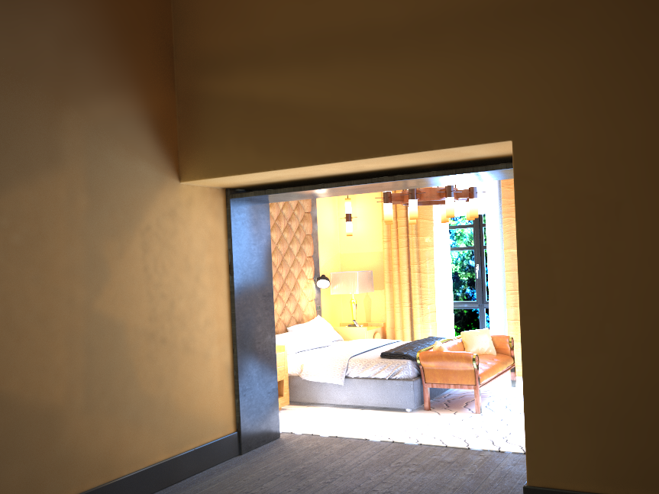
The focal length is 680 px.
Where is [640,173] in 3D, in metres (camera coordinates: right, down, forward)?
(1.66, -0.39, 3.60)

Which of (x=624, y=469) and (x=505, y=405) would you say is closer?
(x=624, y=469)

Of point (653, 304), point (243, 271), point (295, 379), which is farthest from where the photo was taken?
point (295, 379)

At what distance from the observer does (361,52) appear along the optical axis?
440cm

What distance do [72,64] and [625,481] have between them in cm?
408

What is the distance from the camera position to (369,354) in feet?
23.8

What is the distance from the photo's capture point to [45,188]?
4.06 metres

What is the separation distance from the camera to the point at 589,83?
3727mm

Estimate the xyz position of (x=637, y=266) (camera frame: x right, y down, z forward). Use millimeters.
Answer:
(1648, 103, 3605)

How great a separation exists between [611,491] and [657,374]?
70 centimetres

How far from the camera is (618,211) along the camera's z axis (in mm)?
3651

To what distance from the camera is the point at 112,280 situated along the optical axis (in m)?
4.48

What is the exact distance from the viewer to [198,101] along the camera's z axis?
5.03m

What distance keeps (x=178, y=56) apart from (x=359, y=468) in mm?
3362

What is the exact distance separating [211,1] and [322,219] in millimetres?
4800

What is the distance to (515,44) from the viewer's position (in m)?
3.92

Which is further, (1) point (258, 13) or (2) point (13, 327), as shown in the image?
(1) point (258, 13)

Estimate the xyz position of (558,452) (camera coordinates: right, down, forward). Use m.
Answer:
(1.30, 1.17, 3.79)

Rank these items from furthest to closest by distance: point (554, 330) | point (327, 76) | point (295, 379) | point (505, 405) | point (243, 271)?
1. point (295, 379)
2. point (505, 405)
3. point (243, 271)
4. point (327, 76)
5. point (554, 330)

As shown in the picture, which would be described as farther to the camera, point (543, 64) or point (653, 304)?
point (543, 64)

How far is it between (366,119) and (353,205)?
17.8ft

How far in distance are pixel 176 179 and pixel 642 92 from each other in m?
3.19

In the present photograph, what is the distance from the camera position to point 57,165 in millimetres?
4149
